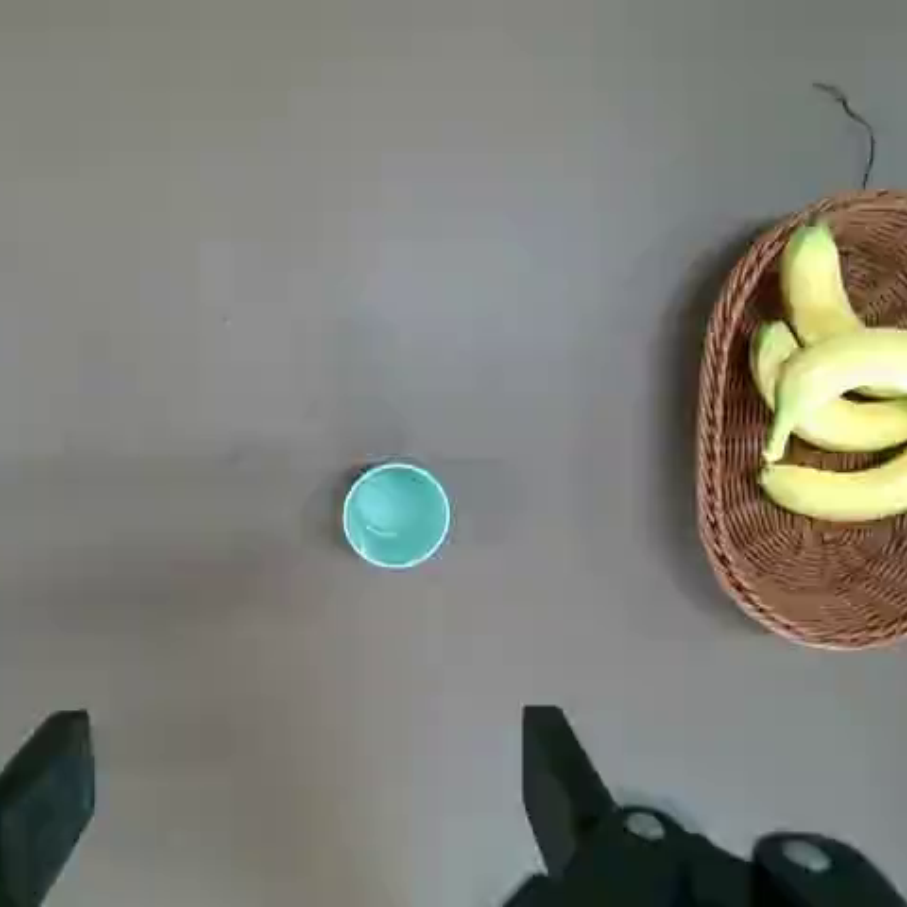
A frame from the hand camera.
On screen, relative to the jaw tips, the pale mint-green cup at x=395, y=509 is higher.
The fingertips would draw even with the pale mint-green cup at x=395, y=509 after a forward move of 43.1 cm.
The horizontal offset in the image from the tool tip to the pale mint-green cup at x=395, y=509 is 4.0 cm right.
